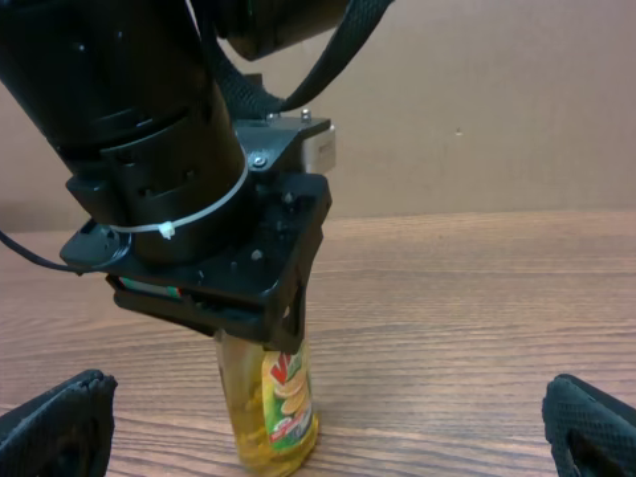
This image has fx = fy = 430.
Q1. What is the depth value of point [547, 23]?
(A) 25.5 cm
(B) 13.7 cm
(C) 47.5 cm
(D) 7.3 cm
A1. C

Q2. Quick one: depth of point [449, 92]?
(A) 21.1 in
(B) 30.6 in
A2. A

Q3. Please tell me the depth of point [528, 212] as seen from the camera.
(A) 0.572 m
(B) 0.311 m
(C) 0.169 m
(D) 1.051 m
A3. A

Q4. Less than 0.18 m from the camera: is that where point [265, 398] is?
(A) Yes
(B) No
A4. B

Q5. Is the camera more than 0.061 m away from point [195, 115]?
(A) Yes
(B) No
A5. A

